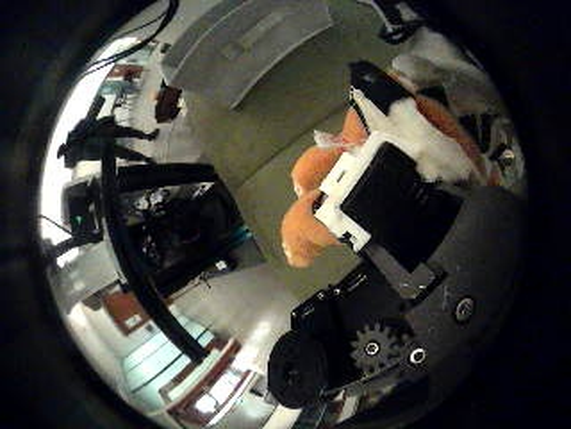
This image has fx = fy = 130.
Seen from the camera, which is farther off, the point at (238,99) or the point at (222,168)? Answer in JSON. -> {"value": "point at (222,168)"}
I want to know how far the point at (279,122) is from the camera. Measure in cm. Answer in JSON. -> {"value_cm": 24.2}
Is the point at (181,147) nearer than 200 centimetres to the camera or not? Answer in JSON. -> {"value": true}
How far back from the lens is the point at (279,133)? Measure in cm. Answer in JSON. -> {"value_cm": 24.8}
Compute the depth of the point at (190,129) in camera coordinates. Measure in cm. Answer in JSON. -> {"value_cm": 97.2}
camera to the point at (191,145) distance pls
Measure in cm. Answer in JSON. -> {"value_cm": 100.1}
